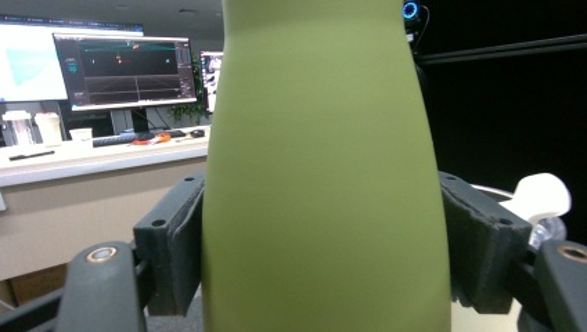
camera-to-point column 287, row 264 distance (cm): 6
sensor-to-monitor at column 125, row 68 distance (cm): 150
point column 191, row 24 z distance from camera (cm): 458
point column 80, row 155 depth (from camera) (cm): 119
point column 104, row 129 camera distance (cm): 237
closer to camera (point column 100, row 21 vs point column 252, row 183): point column 252, row 183
